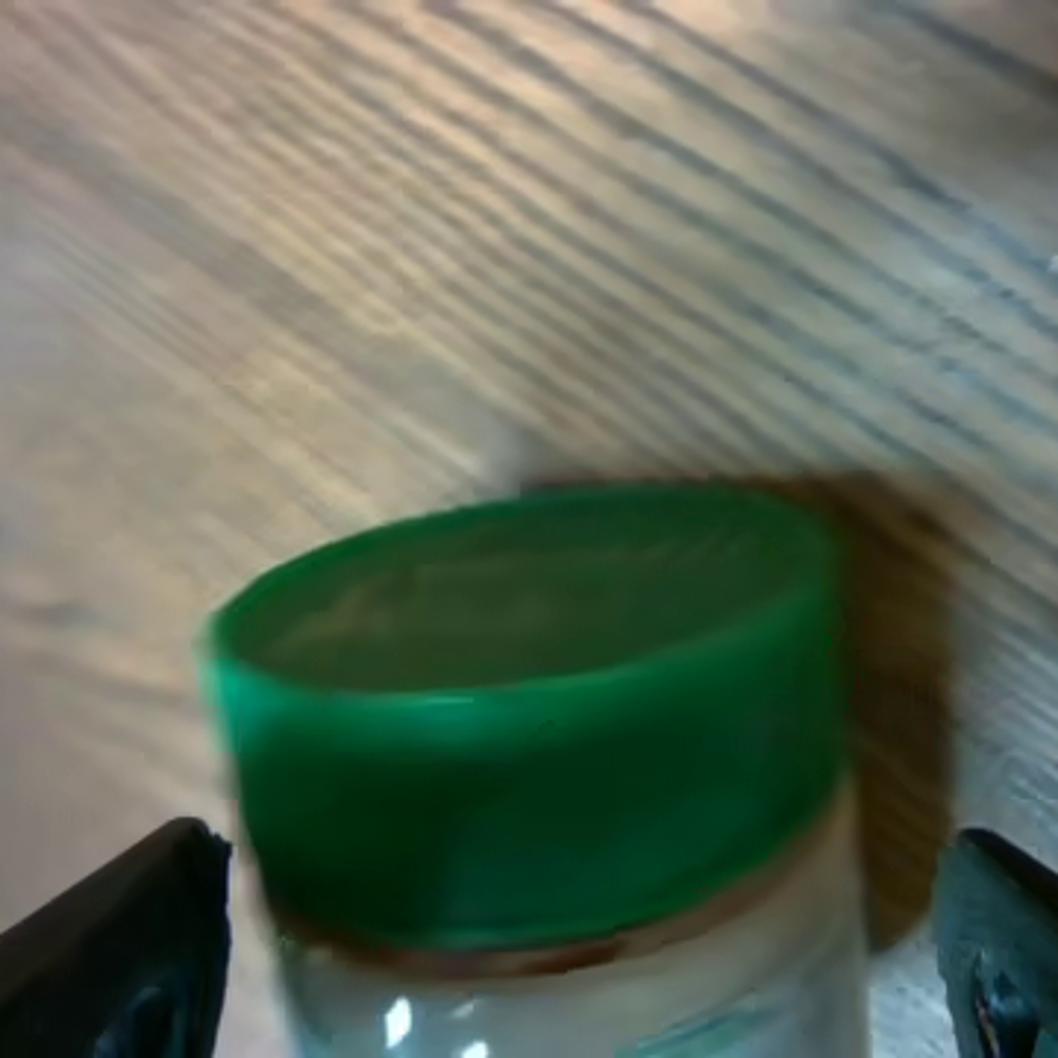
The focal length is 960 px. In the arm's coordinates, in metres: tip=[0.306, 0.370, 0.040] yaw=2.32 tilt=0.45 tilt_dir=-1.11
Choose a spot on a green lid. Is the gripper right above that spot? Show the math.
Green lid: pixel (624, 747)
Where the gripper would land: (603, 875)
Gap right in the picture ≈ 0.001 m
Gap up in the picture ≈ 0.013 m
Picture right, in the arm's axes = (cos(yaw), sin(yaw)) = (cos(2.32), sin(2.32)) = (-0.681, 0.732)
Picture up, in the arm's axes = (-sin(yaw), cos(yaw)) = (-0.732, -0.681)
Move = gap right · picture right + gap up · picture up = 0.001 · (-0.681, 0.732) + 0.013 · (-0.732, -0.681) = (-0.010, -0.008) m
Goal = tip + move = (0.306, 0.370) + (-0.010, -0.008) = (0.296, 0.362) m
Distance to move = √((-0.010)² + (-0.008)²) = 0.013 m
Lined up (within 0.02 m)? 0.013 < 0.02, so yes
